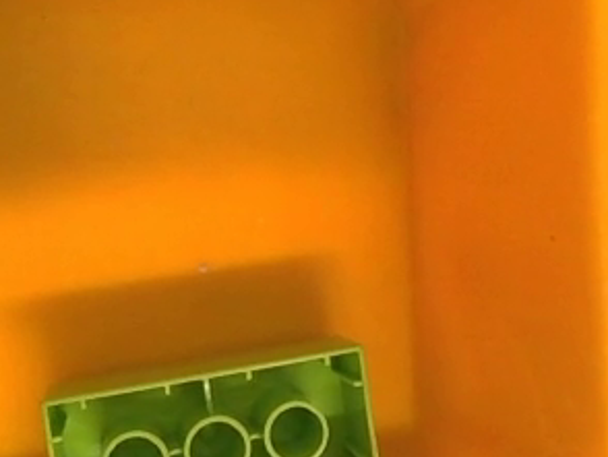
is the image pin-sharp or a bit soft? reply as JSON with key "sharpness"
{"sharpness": "a bit soft"}
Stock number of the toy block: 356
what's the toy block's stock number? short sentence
The toy block's stock number is 356.
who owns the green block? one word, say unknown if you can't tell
Unknown
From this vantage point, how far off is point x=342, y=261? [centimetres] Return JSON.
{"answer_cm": 18.9}
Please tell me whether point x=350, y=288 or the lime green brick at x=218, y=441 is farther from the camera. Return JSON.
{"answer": "point x=350, y=288"}
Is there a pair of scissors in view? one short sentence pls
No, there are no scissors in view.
